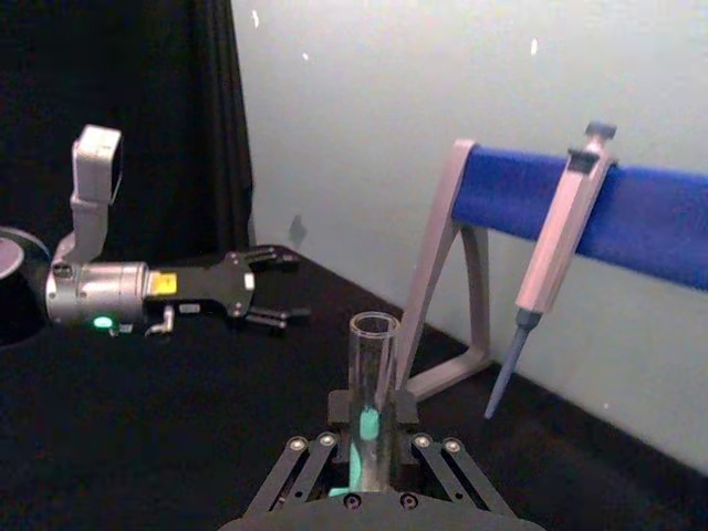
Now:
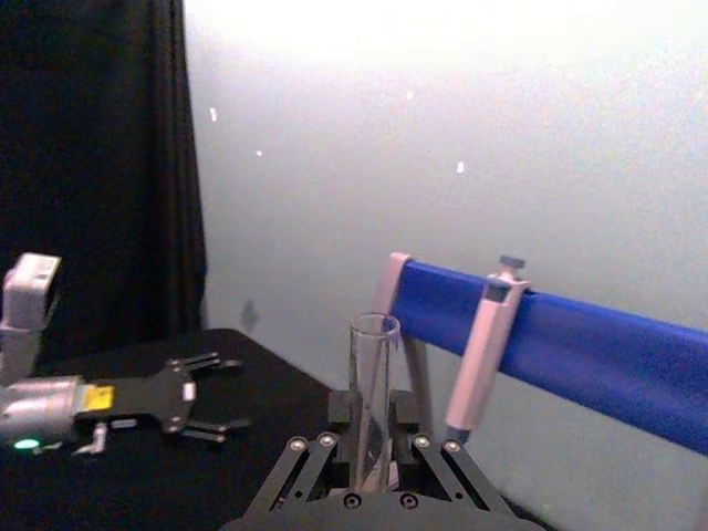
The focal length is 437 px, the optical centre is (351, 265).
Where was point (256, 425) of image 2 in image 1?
[309, 327]
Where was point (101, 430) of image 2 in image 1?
[169, 313]
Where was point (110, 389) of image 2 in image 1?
[174, 276]
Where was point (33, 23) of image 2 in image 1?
out of view
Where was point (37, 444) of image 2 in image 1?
[112, 323]
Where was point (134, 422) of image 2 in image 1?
[198, 307]
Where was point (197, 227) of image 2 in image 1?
[242, 142]
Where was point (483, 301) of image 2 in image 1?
[564, 176]
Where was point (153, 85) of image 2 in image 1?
out of view
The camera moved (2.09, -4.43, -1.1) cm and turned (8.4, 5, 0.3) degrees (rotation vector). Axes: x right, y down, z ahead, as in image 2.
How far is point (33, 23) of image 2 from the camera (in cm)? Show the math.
In image 1: out of view, so can't triangulate
Depth by eye ~ 76.8 cm
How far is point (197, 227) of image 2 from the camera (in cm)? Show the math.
In image 1: (242, 142)
Lens distortion: small
Corrected for the turn = (242, 142) rotated by (-8.4, -5, -0.3) degrees = (204, 207)
Shift in y = 207 - 227 = -20 px
Pixels from centre = 207 - 265 = -58 px
Depth = (focal length * move down - pixels from centre * move ahead) / shift = (437 * (-4.43) - (-58) * (-1.1)) / (-20) = (-1935.91 - 63.8) / (-20) = -1999.71 / (-20) = 100.0 cm
